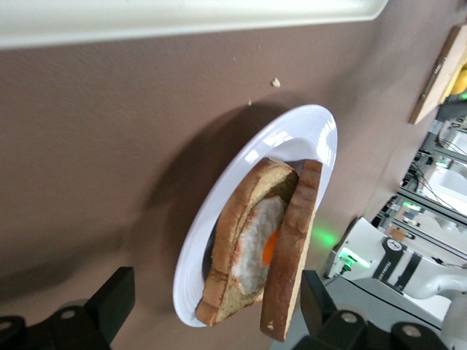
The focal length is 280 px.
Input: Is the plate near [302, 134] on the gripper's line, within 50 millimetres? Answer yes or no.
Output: No.
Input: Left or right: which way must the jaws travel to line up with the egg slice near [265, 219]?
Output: Right.
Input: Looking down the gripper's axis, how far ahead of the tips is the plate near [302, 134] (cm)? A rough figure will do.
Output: Roughly 8 centimetres.
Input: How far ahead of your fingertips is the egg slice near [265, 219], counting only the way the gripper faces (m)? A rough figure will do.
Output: Roughly 0.06 metres.
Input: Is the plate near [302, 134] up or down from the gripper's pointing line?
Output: Up.
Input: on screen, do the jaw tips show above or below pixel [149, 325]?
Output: Above.
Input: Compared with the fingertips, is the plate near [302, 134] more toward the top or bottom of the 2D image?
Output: Top.
